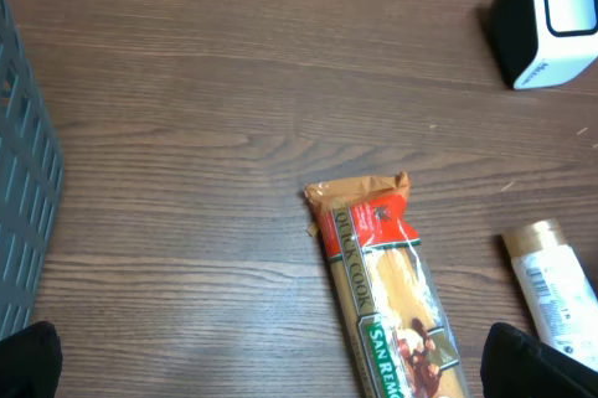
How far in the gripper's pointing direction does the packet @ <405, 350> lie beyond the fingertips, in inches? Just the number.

6.2

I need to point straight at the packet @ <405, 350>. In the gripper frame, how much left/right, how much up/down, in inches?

right 4.3, down 6.6

